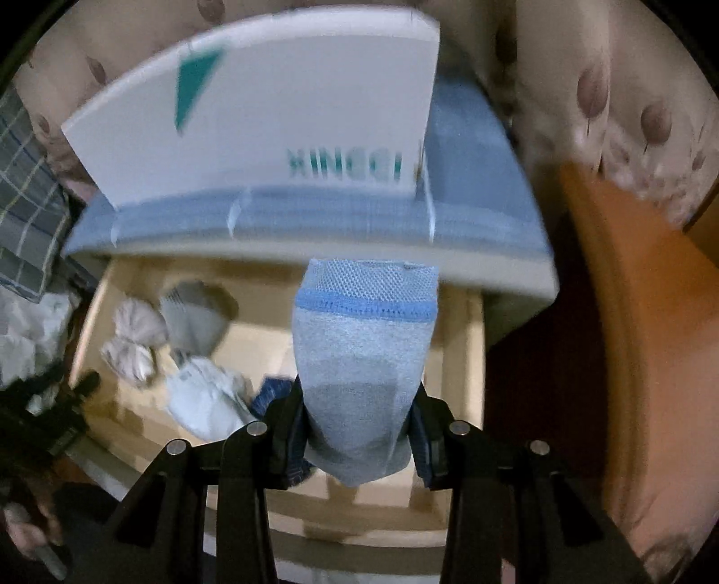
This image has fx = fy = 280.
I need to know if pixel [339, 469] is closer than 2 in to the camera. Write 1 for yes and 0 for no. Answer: 0
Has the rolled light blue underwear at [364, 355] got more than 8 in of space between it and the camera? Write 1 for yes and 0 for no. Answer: 0
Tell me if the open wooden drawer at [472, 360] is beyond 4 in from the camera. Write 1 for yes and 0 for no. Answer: 1
